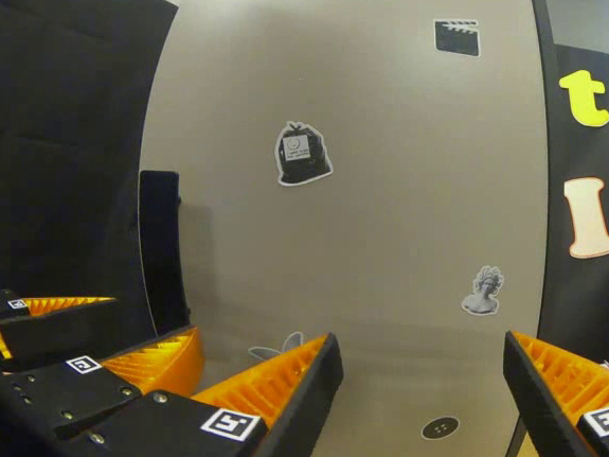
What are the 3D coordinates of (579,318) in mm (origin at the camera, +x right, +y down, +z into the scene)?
(734, 329, 686)

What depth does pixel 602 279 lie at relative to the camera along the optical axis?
683mm

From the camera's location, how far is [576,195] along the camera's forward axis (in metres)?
0.76

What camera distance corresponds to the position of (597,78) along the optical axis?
2.736 feet

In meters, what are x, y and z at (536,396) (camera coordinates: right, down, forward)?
(0.071, 0.070, 0.082)

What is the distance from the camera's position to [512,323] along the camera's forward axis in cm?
26.4

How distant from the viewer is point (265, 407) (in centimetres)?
9.8

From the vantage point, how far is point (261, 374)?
120 mm

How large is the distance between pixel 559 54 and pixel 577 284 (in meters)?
1.11

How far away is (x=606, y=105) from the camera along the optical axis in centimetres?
79.7

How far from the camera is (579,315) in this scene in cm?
68.8

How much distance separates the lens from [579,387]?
7.2 cm

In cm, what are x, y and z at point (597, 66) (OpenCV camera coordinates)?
(117.1, -76.8, 84.2)
